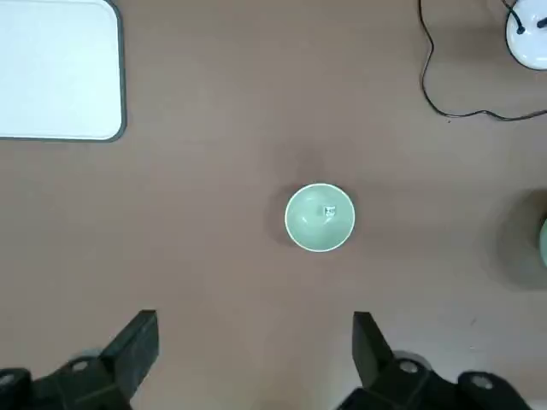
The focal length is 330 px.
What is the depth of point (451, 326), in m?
0.657
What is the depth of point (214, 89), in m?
0.592
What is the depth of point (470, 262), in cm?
63.5
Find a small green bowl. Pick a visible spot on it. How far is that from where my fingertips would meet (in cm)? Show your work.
Where the fingertips would meet: at (257, 317), depth ≈ 15.6 cm
Small green bowl: at (320, 218), depth ≈ 61.4 cm
Forward = object depth - fingertip depth = 61.4 - 15.6 = 45.8 cm
Right of the fingertips ≈ 9.3 cm
Down from the fingertips ≈ -3.5 cm
Distance = √(forward² + right² + down²) = √(45.8² + 9.3² + (-3.5)²) = 46.9 cm
